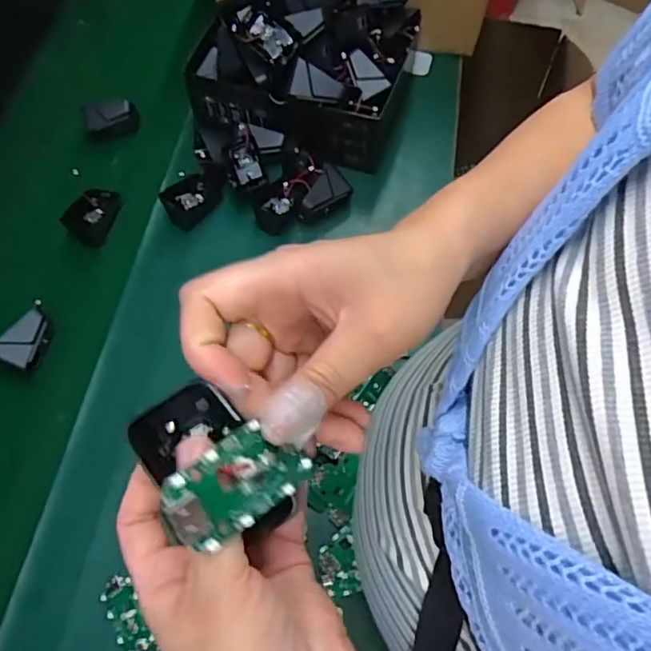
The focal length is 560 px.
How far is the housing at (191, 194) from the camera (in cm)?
64.9
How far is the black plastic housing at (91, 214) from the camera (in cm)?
65.3
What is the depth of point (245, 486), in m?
0.203
